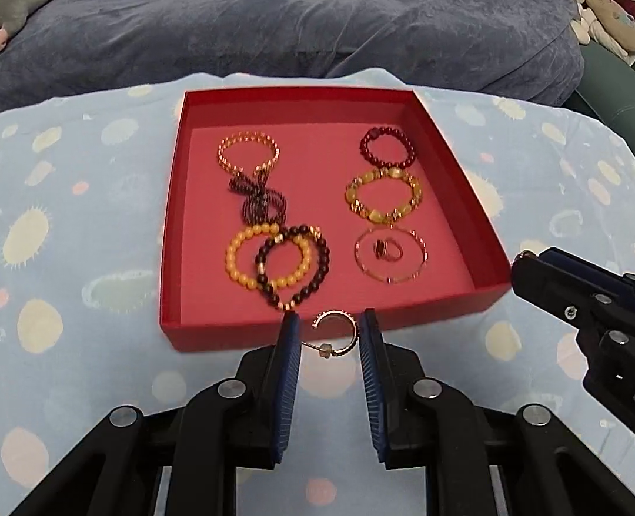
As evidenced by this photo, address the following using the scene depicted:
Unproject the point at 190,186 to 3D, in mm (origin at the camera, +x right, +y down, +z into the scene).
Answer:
(-114, -63, 305)

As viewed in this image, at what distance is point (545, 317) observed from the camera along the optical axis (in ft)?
0.91

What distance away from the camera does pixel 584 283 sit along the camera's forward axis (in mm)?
109

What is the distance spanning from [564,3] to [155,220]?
58.92 inches

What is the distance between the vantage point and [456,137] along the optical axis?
0.39 m

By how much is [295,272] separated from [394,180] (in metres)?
0.14

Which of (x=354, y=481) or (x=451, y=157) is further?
(x=451, y=157)

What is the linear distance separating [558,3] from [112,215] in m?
1.48

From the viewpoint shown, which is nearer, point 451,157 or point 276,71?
point 451,157

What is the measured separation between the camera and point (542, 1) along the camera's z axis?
0.84 metres

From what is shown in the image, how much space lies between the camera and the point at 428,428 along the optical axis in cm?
7.3

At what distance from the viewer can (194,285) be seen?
256 millimetres

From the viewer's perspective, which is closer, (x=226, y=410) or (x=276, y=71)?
(x=226, y=410)

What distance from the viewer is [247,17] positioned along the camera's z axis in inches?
26.39

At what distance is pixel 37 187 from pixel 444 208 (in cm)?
40.8

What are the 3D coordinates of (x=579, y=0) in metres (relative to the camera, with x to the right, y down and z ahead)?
(1.264, -1.204, 1.053)

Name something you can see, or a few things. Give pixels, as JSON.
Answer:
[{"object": "thin gold bangle", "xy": [390, 280]}, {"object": "red box", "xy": [269, 329]}, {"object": "dark bead bracelet", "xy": [325, 256]}, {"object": "dark knotted strand", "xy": [257, 197]}, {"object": "gold bead bracelet", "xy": [249, 138]}, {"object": "hoop earring", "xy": [334, 313]}]

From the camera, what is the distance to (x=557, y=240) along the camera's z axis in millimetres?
328
